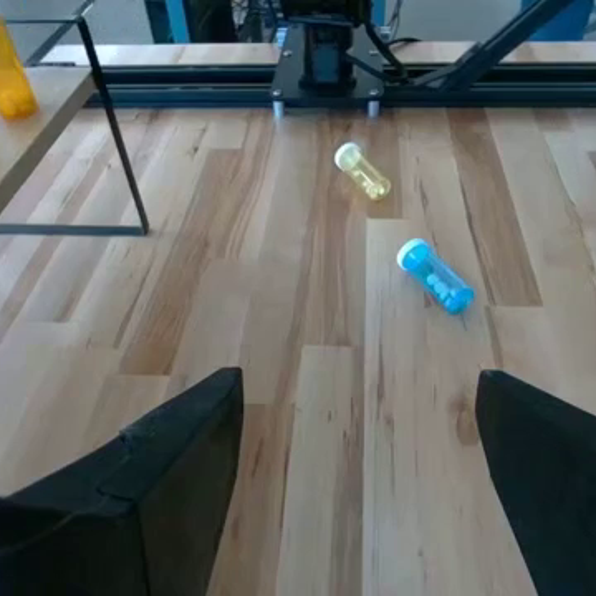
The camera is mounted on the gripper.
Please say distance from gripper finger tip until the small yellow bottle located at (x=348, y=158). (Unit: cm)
Approx. 43.1 centimetres.
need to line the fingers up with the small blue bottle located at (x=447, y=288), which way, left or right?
Right.
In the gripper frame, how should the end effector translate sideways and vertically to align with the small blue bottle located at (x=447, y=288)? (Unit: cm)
Right by 8.3 centimetres, down by 7.1 centimetres.
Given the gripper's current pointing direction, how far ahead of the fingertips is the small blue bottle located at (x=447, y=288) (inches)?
Approx. 11.1 inches.
